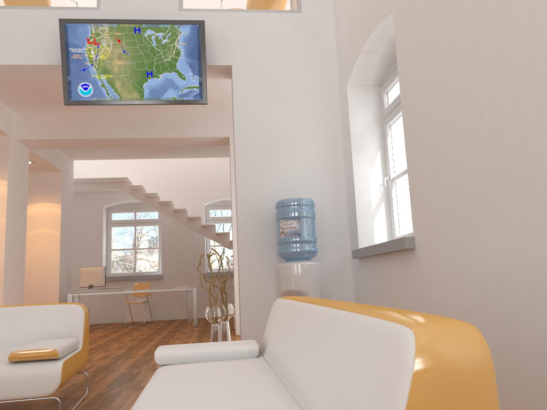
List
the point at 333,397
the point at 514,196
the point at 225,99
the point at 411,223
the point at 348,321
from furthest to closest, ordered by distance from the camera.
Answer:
the point at 225,99 > the point at 411,223 > the point at 514,196 > the point at 348,321 > the point at 333,397

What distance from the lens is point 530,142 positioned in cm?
194

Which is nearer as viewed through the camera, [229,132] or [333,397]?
[333,397]

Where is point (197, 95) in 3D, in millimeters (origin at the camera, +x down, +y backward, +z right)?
(-1099, -4764, -766)

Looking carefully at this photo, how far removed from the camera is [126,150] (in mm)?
9203

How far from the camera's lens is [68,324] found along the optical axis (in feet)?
10.8

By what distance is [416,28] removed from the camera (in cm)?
302

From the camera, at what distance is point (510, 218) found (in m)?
2.10

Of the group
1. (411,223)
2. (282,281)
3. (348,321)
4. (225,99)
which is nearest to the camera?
(348,321)

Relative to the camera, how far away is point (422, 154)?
299cm

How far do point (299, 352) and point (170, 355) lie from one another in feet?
3.11

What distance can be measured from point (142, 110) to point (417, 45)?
510 cm

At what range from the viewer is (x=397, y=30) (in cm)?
334

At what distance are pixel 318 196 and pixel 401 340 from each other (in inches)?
154

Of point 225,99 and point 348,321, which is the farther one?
point 225,99

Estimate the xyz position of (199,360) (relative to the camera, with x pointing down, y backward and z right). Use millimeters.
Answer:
(786, -2398, -375)

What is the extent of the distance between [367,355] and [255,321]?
142 inches

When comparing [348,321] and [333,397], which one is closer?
[333,397]

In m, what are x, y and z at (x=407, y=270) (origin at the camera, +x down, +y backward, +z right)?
(0.46, -3.28, 0.93)

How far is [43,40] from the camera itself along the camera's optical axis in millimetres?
4778

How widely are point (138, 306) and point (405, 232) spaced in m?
7.69

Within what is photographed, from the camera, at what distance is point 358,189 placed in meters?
4.54

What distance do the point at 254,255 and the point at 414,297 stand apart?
72.8 inches
